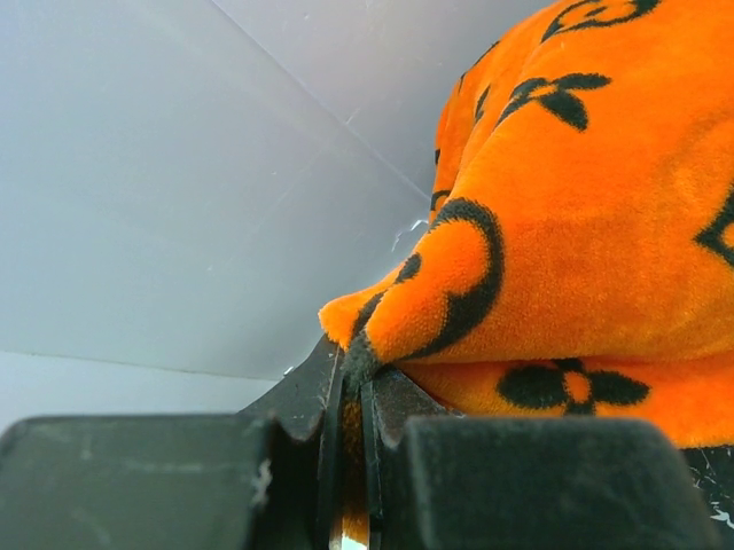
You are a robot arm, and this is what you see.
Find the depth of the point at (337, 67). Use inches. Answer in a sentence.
It's 16.9 inches away.
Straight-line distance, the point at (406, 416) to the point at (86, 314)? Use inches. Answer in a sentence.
That's roughly 20.7 inches.
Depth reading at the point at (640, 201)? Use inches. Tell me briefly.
Around 4.9 inches.
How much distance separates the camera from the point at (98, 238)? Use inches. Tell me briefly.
Looks like 17.4 inches.
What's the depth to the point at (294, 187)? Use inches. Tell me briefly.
Maybe 19.9 inches.
